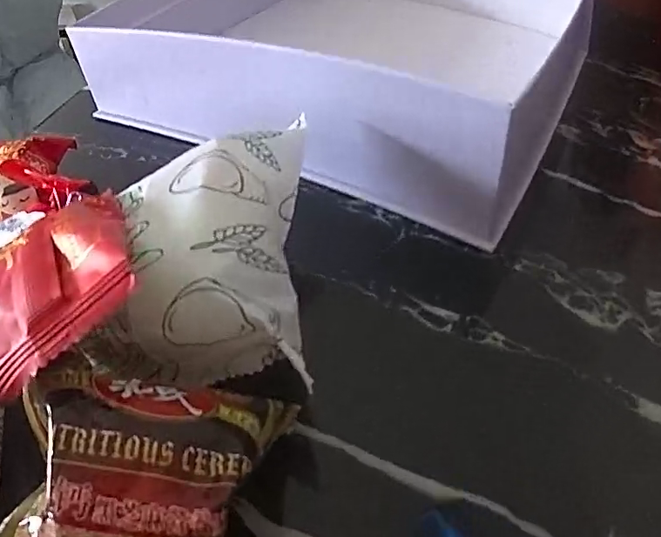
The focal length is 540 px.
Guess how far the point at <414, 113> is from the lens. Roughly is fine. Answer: 17 centimeters or so.
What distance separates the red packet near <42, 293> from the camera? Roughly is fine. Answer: Roughly 10 centimeters from the viewpoint.
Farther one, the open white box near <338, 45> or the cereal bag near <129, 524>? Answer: Looks like the open white box.
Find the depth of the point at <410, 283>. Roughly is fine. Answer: The camera is 18 centimeters from the point at <410, 283>.
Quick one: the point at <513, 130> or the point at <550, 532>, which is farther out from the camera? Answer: The point at <513, 130>.
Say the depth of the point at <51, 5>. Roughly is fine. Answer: Somewhere near 70 centimeters.
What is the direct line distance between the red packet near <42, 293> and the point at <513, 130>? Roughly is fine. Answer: Roughly 14 centimeters.
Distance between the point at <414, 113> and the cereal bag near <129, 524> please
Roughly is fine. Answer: Around 15 centimeters, point to point.
